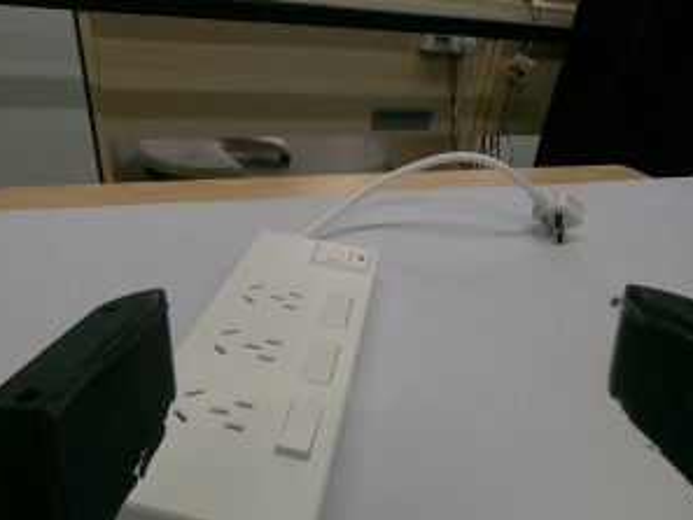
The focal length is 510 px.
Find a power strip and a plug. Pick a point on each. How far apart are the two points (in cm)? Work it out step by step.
Power strip: pixel (227, 497), depth ~ 18.3 cm
Plug: pixel (556, 211), depth ~ 43.4 cm
Gap in the image plane ~ 26.7 cm
Depth gap = 43.4 - 18.3 = 25.1 cm
Distance = sqrt(gap in the image plane**2 + depth gap**2) = sqrt(26.7**2 + 25.1**2) = 36.6 cm
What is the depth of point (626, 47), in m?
1.30
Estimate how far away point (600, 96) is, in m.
1.39
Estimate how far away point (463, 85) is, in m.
1.58
